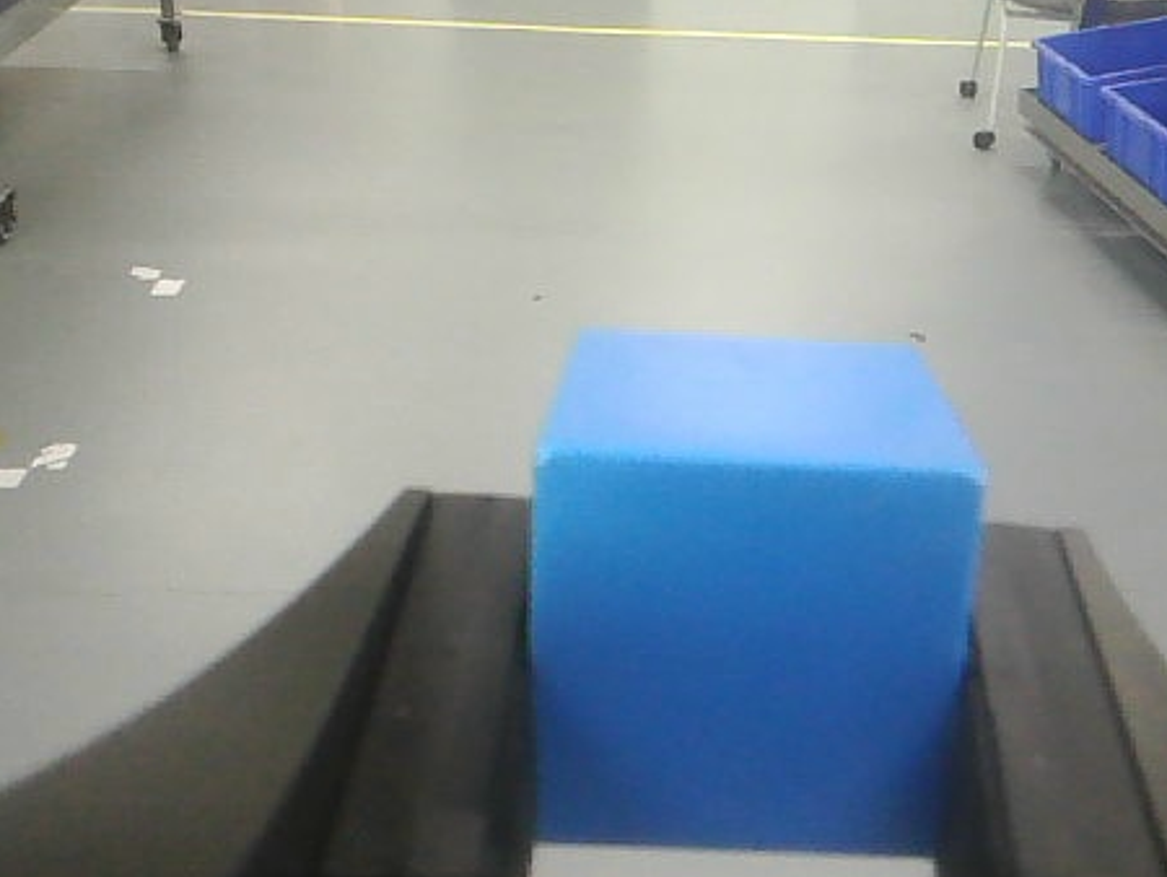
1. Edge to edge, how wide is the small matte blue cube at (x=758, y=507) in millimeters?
33 millimeters
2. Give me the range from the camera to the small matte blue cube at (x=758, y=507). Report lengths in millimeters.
Estimated at 92 millimeters.
